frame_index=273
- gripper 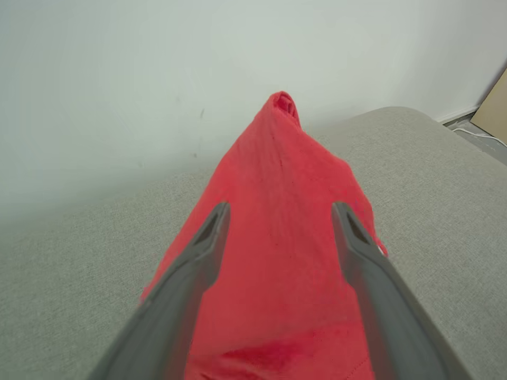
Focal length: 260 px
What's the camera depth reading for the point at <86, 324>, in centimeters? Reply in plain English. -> I'd estimate 21.8 centimetres.
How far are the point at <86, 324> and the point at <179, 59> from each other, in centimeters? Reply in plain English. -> About 33.8 centimetres, straight-line.
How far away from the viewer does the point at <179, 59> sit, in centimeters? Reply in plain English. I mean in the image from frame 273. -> I'd say 37.5 centimetres.
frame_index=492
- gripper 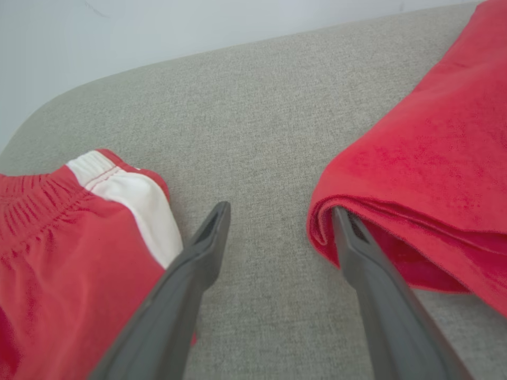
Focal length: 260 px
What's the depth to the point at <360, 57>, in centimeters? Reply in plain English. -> Maybe 19.2 centimetres.
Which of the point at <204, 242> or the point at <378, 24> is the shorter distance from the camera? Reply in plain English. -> The point at <204, 242> is closer.
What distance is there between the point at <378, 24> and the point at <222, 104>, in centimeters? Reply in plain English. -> Approximately 16.1 centimetres.
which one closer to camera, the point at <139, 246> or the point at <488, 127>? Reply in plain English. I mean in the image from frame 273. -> The point at <139, 246> is nearer the lens.
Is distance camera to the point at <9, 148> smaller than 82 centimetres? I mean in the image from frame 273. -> yep
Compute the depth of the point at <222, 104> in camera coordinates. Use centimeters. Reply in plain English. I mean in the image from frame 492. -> The camera is 20.1 centimetres from the point at <222, 104>.
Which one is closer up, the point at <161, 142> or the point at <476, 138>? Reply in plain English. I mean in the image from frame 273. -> The point at <161, 142> is the nearer one.
